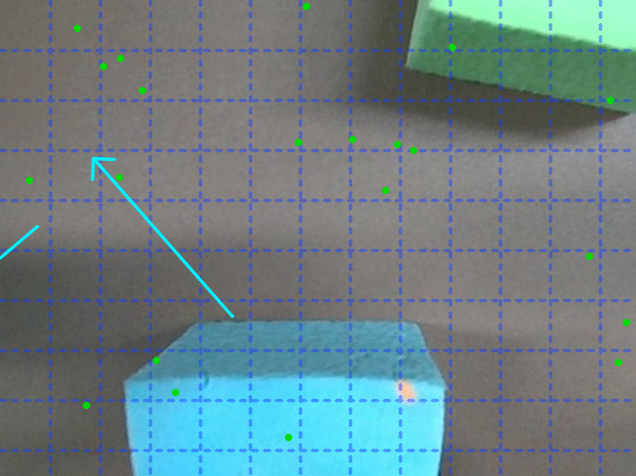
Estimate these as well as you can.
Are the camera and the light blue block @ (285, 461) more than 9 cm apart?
Yep
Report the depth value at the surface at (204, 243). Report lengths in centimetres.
17.6 cm
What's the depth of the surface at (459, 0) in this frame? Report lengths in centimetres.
11.0 cm
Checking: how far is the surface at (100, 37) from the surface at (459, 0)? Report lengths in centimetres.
10.3 cm
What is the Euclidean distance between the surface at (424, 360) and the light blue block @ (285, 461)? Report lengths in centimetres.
3.4 cm
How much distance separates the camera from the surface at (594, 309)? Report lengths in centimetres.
16.9 cm
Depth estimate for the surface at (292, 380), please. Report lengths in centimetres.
11.5 cm
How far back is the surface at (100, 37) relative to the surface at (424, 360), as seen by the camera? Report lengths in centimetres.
4.3 cm
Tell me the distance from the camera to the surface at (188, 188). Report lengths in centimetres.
17.5 cm
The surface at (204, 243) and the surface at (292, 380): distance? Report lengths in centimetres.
7.0 cm
